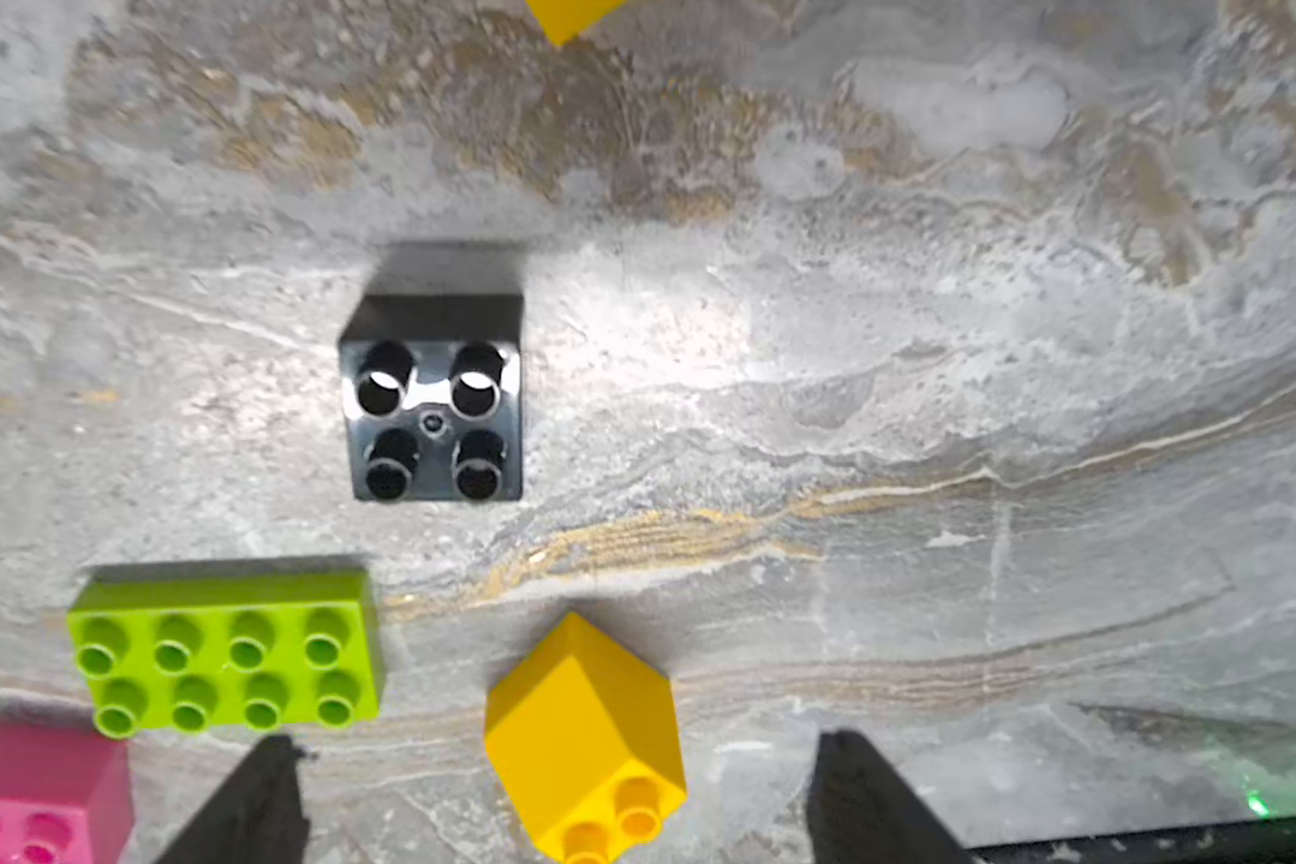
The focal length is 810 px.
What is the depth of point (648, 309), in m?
0.158
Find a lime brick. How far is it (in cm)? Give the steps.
Location: (254, 651)
Opposite edges: (75, 660), (376, 645)
Apparent span = √((376 - 75)² + (660 - 645)²) = 301 px
Real span ≈ 6.4 cm
Depth = focal length · real span / apparent span = 810 · 6.4 / 301 = 17.2 cm
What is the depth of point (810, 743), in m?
0.199
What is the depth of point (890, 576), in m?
0.181
